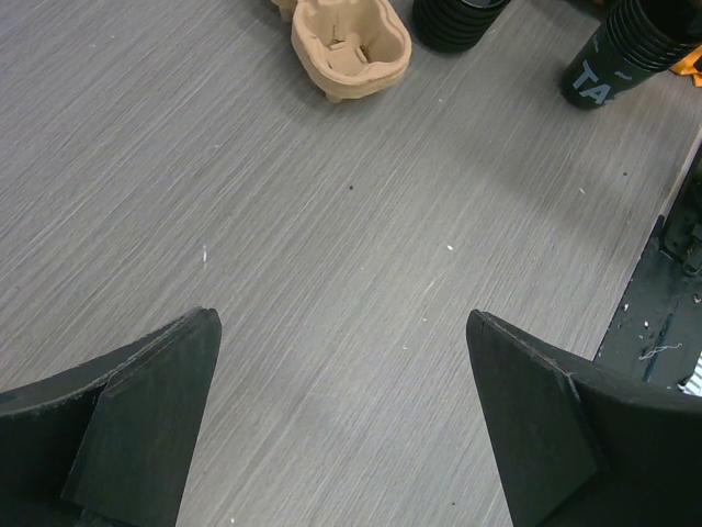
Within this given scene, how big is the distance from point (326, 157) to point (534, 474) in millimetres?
384

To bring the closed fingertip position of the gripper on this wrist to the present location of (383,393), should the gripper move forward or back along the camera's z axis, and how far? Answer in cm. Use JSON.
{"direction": "forward", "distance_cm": 24.4}

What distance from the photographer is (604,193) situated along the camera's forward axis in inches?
19.75

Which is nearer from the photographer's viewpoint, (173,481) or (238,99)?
(173,481)

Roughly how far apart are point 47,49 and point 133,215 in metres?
0.189

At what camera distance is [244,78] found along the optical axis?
1.456 ft

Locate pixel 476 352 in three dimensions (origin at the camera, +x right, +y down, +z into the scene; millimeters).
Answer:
(41, 28, 140)

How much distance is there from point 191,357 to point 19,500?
0.202 feet

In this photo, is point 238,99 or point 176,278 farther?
point 238,99

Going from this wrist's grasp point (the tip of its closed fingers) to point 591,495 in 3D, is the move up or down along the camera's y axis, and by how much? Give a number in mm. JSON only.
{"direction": "down", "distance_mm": 23}

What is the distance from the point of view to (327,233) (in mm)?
420

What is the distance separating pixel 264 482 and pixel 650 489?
1.140 ft

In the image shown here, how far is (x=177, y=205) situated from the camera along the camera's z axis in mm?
397

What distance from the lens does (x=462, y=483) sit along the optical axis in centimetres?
38.7

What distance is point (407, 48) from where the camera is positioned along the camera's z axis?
0.414 m

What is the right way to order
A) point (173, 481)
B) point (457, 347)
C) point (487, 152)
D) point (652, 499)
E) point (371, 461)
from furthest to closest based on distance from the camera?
1. point (487, 152)
2. point (457, 347)
3. point (371, 461)
4. point (173, 481)
5. point (652, 499)

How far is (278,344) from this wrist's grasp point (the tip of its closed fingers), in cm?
25.0

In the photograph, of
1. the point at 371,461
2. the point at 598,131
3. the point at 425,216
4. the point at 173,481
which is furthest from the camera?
the point at 598,131

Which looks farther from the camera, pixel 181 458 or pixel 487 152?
pixel 487 152

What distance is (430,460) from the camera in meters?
0.387

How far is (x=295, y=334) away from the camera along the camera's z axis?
39.1cm

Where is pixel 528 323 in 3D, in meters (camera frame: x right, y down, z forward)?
(0.181, 0.059, 0.440)

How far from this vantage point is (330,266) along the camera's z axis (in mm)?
413

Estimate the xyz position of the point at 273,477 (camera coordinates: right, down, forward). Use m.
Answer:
(-0.066, 0.176, 0.358)

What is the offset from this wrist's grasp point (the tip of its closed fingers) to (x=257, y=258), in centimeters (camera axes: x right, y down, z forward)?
(-8.5, -2.5, 25.1)

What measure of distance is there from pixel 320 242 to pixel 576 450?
0.349 metres

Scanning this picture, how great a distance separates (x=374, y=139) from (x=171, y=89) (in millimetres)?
210
